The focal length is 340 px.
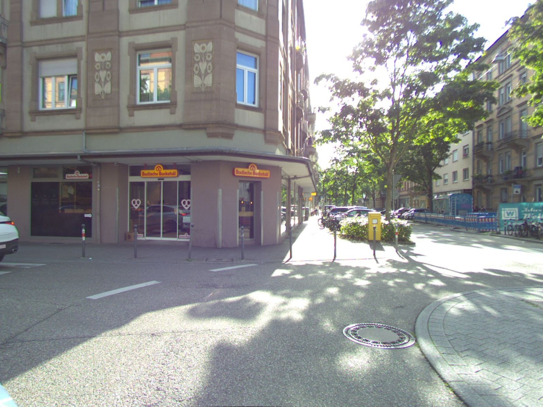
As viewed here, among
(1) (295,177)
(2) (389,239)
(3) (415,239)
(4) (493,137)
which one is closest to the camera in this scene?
(2) (389,239)

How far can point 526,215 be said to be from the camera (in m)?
22.4

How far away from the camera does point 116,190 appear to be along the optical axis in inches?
476

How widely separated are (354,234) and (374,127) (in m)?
4.97

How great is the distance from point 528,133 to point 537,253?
25.4 meters

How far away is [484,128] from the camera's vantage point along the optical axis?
40694 mm

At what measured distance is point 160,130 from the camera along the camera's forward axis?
39.2 feet

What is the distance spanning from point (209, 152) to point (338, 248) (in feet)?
19.0

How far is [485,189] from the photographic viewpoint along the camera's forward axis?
40.4 metres

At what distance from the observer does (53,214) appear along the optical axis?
41.0 ft

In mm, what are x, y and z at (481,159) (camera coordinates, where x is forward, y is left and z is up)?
(41258, -24211, 4942)

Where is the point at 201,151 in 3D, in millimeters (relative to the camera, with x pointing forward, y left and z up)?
(10367, 2182, 1572)

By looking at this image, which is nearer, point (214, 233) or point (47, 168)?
point (214, 233)

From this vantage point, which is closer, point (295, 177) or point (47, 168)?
point (47, 168)

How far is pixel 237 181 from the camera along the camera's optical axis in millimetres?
11901

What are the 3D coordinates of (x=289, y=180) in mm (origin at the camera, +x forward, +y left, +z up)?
(17033, -860, 1126)

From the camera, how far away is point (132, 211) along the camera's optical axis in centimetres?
1271

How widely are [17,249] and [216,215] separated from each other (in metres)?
5.76

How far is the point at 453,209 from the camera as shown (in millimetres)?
36785

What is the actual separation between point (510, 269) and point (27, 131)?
16.6 metres

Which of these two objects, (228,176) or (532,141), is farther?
(532,141)

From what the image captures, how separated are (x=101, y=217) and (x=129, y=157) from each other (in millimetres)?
2788

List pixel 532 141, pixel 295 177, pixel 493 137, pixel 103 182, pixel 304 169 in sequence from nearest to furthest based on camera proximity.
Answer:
pixel 103 182
pixel 304 169
pixel 295 177
pixel 532 141
pixel 493 137
